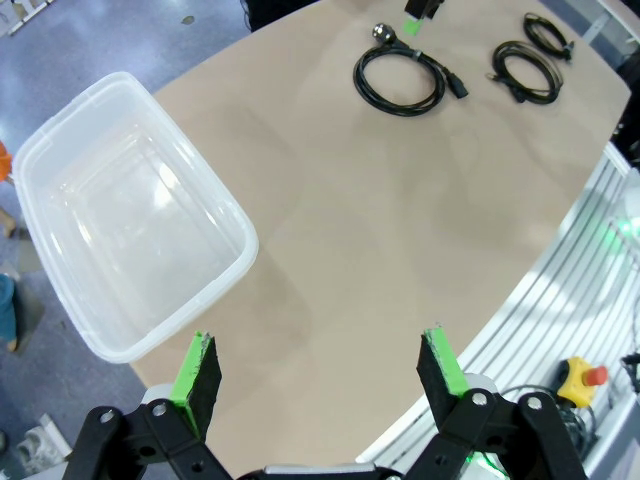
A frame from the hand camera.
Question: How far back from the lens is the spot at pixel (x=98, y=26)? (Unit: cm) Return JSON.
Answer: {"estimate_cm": 172.9}

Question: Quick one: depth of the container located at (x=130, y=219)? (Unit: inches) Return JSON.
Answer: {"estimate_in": 17.8}

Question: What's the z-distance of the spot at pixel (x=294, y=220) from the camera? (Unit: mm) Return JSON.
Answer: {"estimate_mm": 468}

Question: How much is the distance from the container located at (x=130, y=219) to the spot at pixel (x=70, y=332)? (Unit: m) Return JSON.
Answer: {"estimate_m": 1.180}

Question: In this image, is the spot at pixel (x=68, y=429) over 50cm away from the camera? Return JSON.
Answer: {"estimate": true}

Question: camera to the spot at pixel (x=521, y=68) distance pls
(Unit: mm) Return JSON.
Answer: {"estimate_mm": 589}

